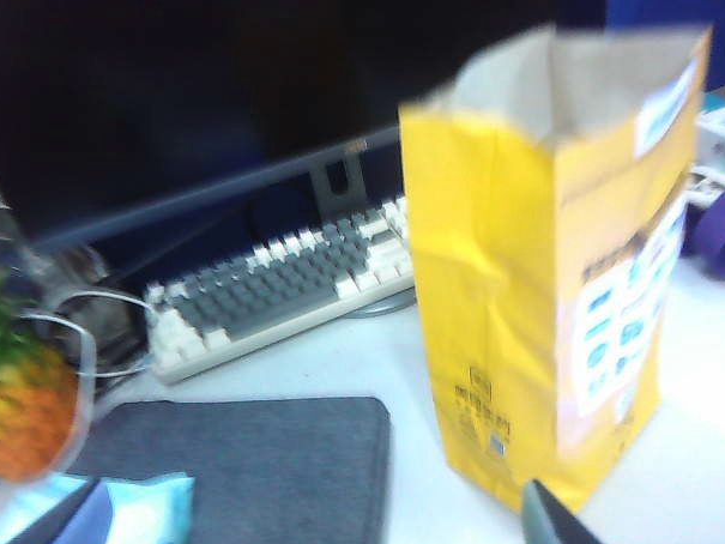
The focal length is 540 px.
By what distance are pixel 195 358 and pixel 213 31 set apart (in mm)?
304

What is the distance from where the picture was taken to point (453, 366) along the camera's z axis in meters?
0.34

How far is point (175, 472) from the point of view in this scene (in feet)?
1.44

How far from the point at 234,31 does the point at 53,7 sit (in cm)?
13.4

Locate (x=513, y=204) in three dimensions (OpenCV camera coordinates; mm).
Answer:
(67, -30, 240)

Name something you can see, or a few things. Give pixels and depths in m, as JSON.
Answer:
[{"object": "keyboard", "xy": [285, 280], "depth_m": 0.607}]

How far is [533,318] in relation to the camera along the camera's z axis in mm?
262

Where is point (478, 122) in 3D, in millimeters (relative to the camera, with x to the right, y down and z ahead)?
(53, -68, 246)

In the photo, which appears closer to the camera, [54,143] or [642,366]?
[642,366]

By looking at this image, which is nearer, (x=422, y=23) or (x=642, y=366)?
(x=642, y=366)

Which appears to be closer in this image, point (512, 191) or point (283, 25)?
point (512, 191)

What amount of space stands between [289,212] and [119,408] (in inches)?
12.19

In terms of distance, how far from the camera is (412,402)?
480 millimetres

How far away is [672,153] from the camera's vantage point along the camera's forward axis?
25.8cm

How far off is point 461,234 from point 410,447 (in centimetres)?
22.9

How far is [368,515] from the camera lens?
376 millimetres

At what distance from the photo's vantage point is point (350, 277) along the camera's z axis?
1.953 ft

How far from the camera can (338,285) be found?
58.7 centimetres
